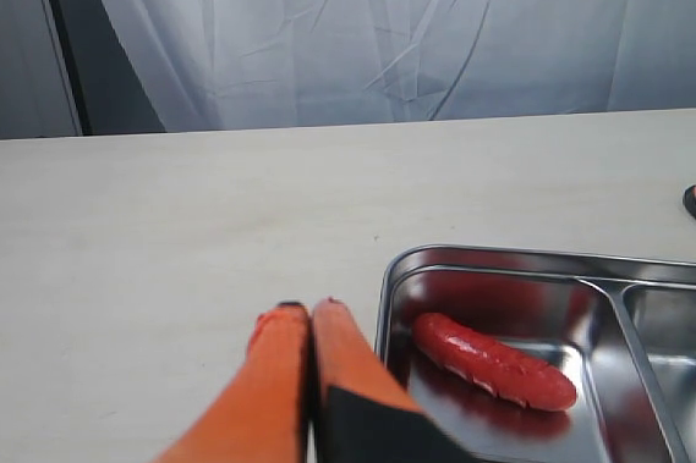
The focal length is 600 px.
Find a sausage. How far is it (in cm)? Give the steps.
Position in the image: (515, 376)
Endpoints: (483, 387), (503, 343)
Apparent span = sqrt((503 - 483)^2 + (387 - 343)^2) = 48 px
True span: about 2.8 cm
Distance = focal length * true span / apparent span = 600 * 2.8 / 48 = 35.0 cm
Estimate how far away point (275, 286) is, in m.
0.448
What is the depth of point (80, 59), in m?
1.029
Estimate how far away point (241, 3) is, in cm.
71.6
